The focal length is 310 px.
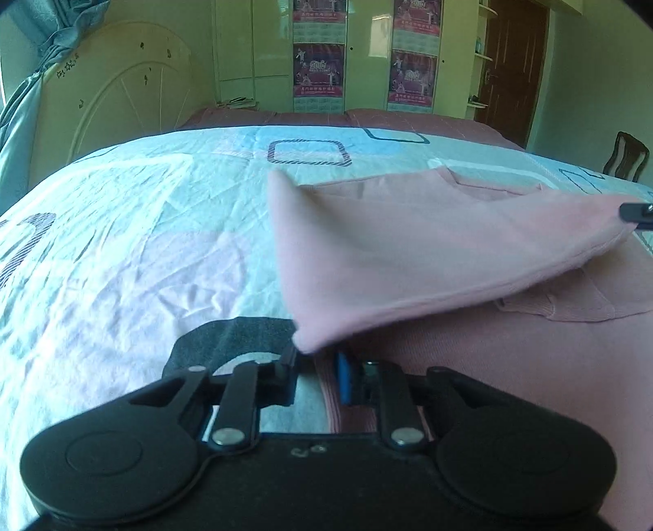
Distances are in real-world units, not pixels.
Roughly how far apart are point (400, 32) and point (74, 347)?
8.441 feet

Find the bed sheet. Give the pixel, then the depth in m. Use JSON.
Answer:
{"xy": [135, 244], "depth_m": 0.217}

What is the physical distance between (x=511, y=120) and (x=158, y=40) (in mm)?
3324

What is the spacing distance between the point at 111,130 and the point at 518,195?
1125mm

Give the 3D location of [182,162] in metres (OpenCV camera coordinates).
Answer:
(-0.179, -0.149, 0.346)

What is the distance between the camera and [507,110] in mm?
2444

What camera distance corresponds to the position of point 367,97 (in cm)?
207.1

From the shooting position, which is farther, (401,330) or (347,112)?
(347,112)

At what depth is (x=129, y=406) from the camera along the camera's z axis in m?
0.062

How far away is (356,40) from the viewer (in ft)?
5.747

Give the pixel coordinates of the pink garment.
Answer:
(428, 253)

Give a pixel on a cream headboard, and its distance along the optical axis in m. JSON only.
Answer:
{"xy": [122, 90], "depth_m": 0.761}

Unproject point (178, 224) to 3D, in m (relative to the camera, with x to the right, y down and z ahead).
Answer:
(-0.123, -0.047, 0.242)

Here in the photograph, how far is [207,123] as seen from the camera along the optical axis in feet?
4.520

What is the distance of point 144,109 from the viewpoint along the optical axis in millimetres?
945

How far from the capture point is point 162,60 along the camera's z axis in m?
0.988

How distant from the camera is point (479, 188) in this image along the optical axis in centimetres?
33.0

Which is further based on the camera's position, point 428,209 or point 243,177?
point 243,177

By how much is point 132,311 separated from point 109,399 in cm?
6.3

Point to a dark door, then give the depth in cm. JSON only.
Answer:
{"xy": [514, 70], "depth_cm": 211.7}
